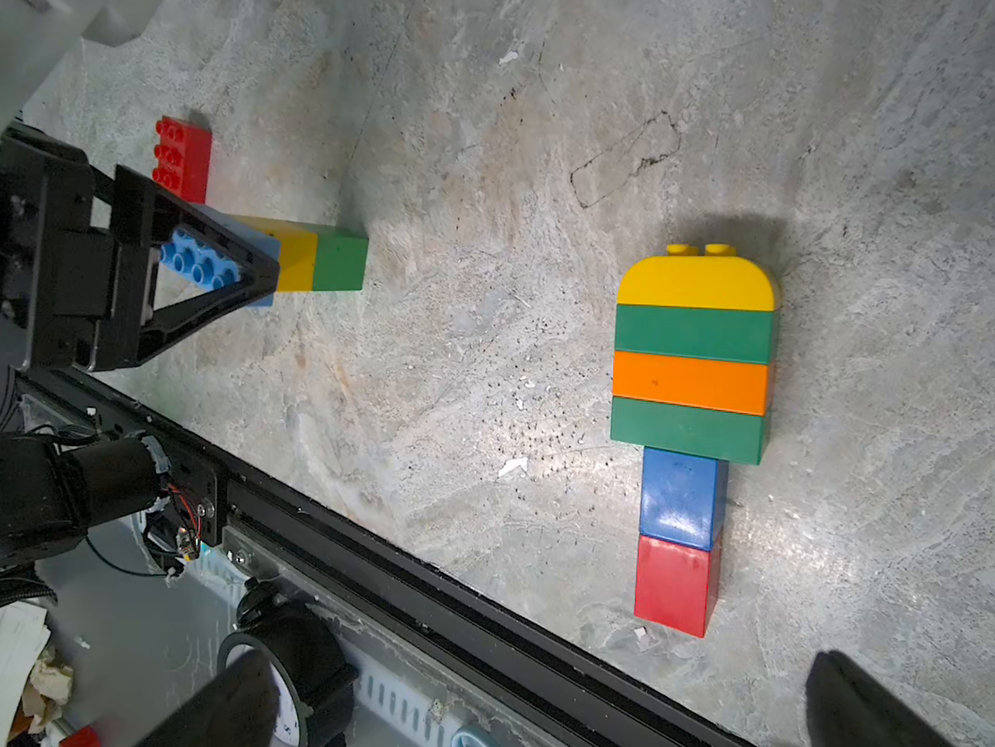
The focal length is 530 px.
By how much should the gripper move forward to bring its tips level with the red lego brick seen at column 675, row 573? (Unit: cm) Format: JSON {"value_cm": 11.5}
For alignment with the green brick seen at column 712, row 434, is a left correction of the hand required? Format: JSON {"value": false}
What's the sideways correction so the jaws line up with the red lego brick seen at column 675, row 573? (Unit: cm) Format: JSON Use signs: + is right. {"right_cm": 6.1}
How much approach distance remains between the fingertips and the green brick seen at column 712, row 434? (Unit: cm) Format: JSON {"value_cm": 12.6}
